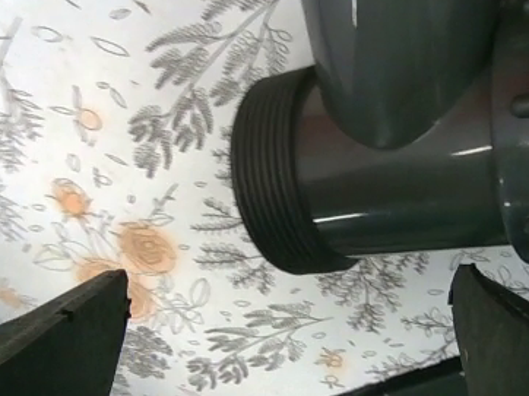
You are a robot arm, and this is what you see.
[INFO] lateral correction for the dark grey T-fitting: right
[INFO] the dark grey T-fitting camera distance: 0.12 m
